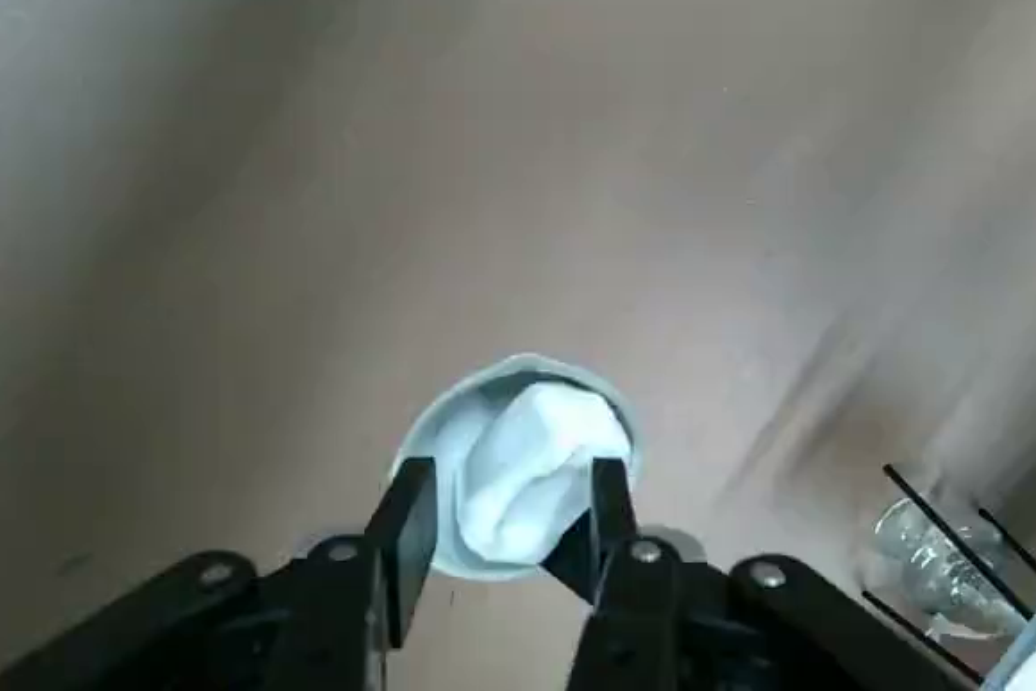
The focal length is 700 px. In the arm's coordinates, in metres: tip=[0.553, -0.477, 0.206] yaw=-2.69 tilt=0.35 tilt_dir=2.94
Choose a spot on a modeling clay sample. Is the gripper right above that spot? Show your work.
Modeling clay sample: pixel (520, 472)
Where the gripper would land: (516, 496)
Error right in the picture ≈ 0.001 m
Error up in the picture ≈ 0.007 m
Picture right, in the arm's axes = (cos(yaw), sin(yaw)) = (cos(-2.69), sin(-2.69)) = (-0.900, -0.436)
Picture up, in the arm's axes = (-sin(yaw), cos(yaw)) = (0.436, -0.900)
Move = error right · picture right + error up · picture up = 0.001 · (-0.900, -0.436) + 0.007 · (0.436, -0.900) = (0.002, -0.007) m
Target = tip + move = (0.553, -0.477) + (0.002, -0.007) = (0.555, -0.484) m
Distance to move = √(0.002² + (-0.007)²) = 0.007 m
Lined up (within 0.02 m)? 0.007 < 0.02, so yes
